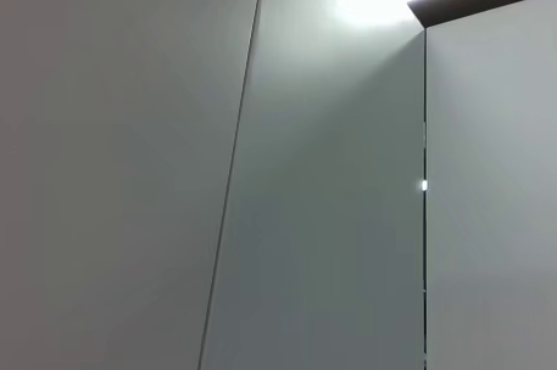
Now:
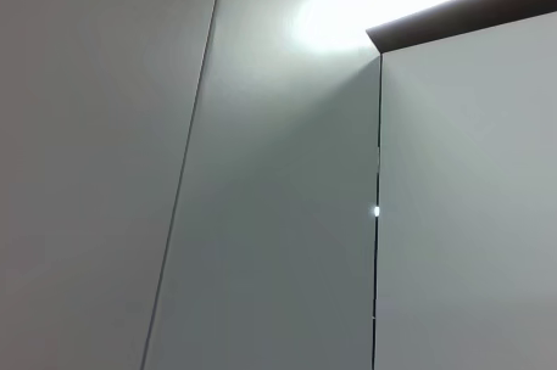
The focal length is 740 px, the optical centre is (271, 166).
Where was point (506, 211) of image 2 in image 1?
[556, 183]
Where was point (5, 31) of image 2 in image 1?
[62, 26]
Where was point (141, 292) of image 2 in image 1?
[198, 272]
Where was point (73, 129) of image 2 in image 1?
[129, 118]
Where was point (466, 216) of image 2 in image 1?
[515, 189]
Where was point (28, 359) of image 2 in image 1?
[96, 337]
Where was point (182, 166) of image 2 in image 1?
[232, 149]
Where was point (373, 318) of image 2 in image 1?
[423, 292]
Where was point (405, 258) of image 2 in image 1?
[454, 233]
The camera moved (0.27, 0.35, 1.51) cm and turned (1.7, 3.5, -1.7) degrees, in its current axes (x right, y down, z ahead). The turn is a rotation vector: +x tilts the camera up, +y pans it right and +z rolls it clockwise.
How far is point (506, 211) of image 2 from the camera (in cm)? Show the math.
Match in image 1: (556, 183)
Lens distortion: small
With the camera's turn undone = (556, 183) rotated by (-1.7, -3.5, 1.7) degrees = (505, 212)
Disparity in x = 505 - 506 = -1 px, too small to triangulate
Estimated depth: about 91.4 cm
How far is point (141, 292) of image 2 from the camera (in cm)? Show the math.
Match in image 1: (198, 272)
Lens distortion: small
With the camera's turn undone = (198, 272) rotated by (-1.7, -3.5, 1.7) degrees = (148, 293)
Disparity in x = 148 - 141 = 7 px, too small to triangulate
Estimated depth: about 55.6 cm
